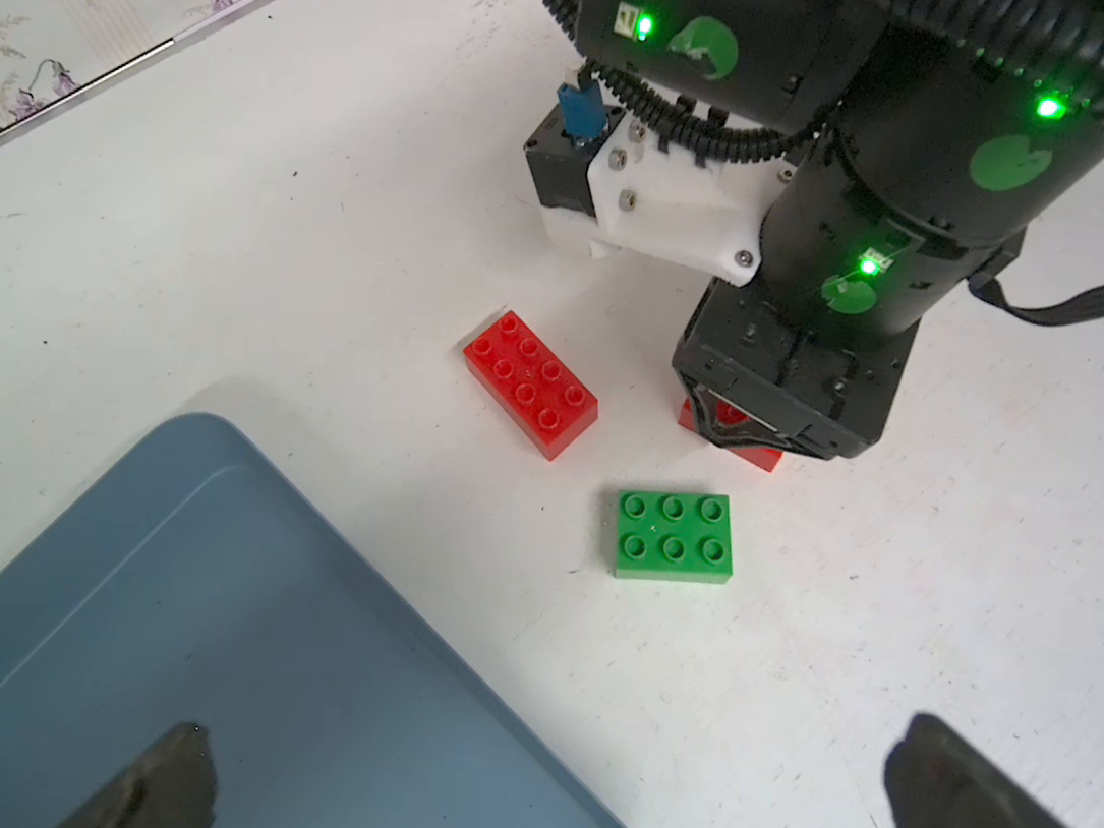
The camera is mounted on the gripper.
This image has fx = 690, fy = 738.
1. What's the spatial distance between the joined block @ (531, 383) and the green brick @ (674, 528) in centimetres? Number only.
9.0
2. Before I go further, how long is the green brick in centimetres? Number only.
4.7
